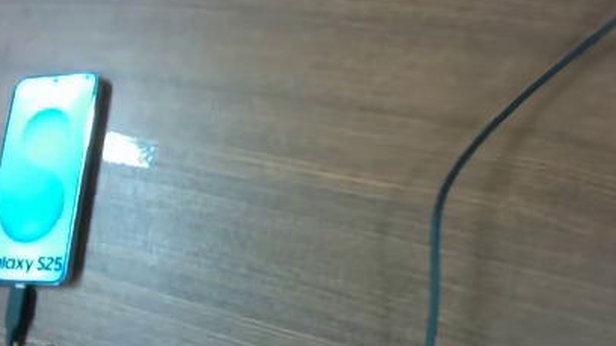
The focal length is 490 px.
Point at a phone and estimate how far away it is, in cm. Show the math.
Pixel: (29, 239)
Edge pixels: (22, 283), (61, 77)
Size in the image = √((61 - 22)² + (283 - 77)²) = 210 px
Real size ≈ 14.1 cm
Distance = focal length × real size / size in the image = 490 × 14.1 / 210 = 32.9 cm
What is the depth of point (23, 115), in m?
0.339
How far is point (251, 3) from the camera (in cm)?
33.2
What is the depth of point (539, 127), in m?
0.271
